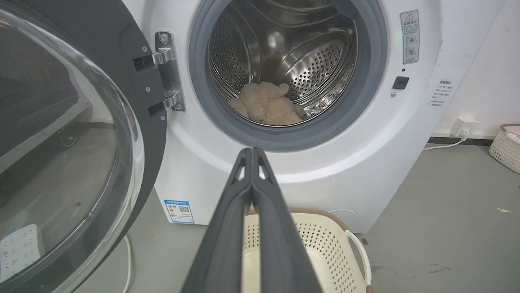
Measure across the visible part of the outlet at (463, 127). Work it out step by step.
Physical size: about 10.5 cm
Opposite edges: (458, 136), (470, 117)
Apparent size = sqrt((470 - 458)^2 + (136 - 117)^2) = 22 px
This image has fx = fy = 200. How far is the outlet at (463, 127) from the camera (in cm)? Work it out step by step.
Distance = focal length * physical size / apparent size = 200 * 10.5 / 22 = 95.5 cm
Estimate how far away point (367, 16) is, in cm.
28.8
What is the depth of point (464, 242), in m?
0.588
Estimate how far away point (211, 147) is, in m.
0.451
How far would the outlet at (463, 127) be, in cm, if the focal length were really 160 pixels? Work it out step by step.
Distance = focal length * physical size / apparent size = 160 * 10.5 / 22 = 76.4 cm
